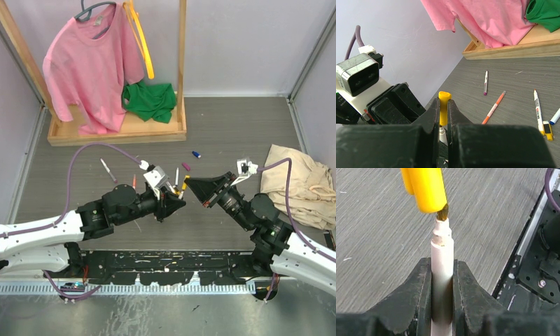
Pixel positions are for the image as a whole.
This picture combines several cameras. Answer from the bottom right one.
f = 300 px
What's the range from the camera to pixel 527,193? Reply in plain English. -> It's 19.4 inches away.
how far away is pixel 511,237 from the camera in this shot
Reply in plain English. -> About 17.5 inches.
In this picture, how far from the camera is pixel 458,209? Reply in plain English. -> Around 17.1 inches.
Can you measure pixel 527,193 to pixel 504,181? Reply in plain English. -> They're about 1.7 inches apart.
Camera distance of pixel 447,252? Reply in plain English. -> It's 4.5 inches away.
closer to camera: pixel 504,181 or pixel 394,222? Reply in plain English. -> The closer one is pixel 394,222.
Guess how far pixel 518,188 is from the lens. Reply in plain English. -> Around 19.4 inches.
